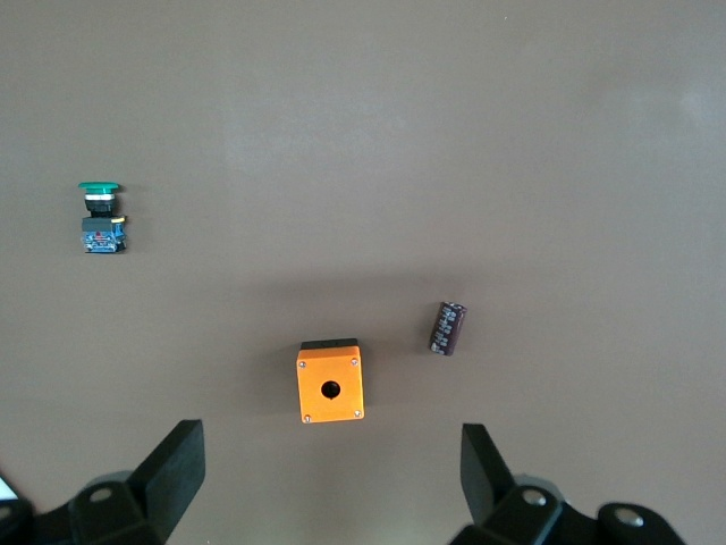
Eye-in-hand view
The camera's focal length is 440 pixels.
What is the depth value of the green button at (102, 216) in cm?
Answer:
The green button at (102, 216) sits about 48.6 cm away.
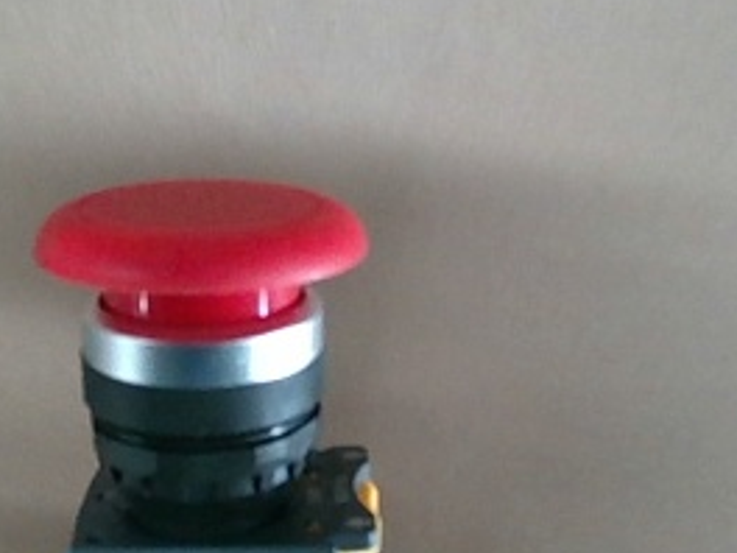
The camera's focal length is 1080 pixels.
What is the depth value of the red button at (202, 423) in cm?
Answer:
The red button at (202, 423) sits about 12.0 cm away.
